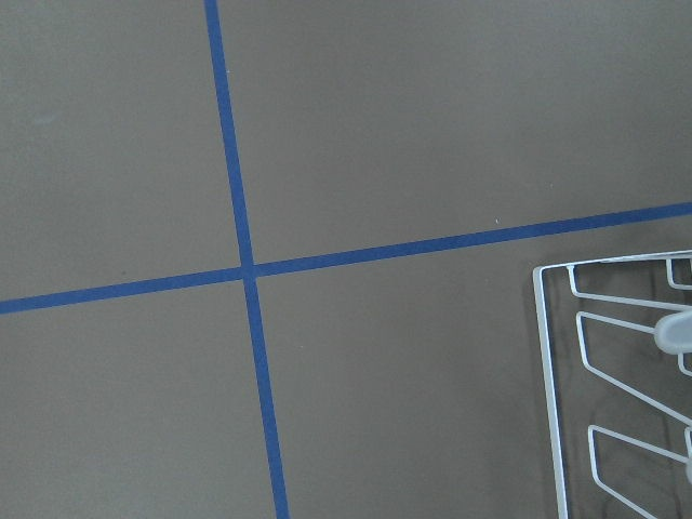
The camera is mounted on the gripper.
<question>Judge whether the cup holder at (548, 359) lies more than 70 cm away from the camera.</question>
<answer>No</answer>
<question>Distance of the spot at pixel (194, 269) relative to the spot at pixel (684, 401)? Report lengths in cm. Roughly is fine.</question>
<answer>40 cm</answer>
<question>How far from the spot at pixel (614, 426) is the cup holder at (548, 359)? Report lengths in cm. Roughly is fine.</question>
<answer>8 cm</answer>
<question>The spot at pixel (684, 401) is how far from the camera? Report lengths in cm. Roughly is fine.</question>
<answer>40 cm</answer>
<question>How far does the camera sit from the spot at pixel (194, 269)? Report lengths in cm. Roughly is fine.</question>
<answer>40 cm</answer>
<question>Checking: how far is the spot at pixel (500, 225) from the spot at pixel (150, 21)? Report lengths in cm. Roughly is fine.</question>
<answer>32 cm</answer>
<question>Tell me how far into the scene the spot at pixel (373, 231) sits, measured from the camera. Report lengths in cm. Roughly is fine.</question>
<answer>40 cm</answer>
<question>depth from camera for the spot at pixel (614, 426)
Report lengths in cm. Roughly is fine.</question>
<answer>40 cm</answer>
